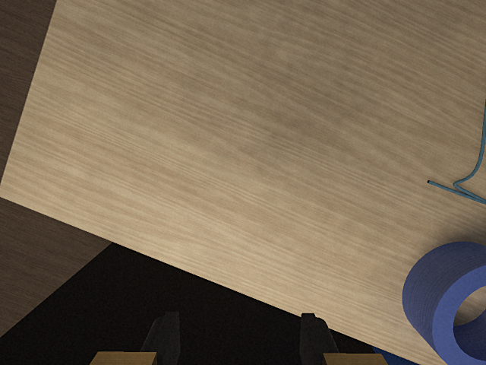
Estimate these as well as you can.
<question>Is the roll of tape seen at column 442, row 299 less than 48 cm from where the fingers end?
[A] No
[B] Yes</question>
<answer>B</answer>
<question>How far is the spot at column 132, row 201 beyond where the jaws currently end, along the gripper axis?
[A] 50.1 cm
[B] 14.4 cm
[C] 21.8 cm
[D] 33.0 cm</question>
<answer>B</answer>
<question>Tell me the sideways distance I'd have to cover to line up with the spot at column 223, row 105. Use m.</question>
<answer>Left by 0.016 m.</answer>
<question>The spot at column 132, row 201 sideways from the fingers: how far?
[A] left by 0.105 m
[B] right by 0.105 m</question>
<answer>A</answer>
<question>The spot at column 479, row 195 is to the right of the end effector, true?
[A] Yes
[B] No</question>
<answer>A</answer>
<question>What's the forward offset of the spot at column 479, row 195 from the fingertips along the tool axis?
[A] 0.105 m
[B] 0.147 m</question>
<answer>B</answer>
